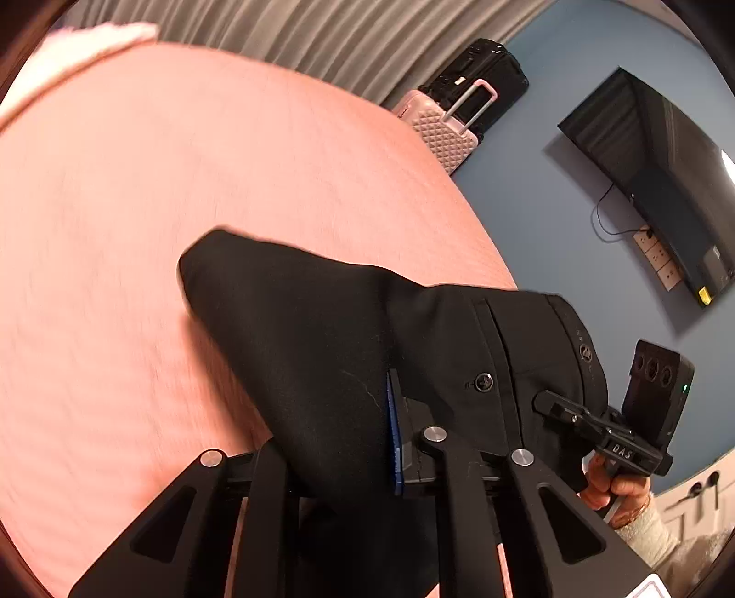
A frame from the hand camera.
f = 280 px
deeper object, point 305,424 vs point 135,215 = point 135,215
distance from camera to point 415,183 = 59 centimetres
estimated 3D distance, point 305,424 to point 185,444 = 11 centimetres
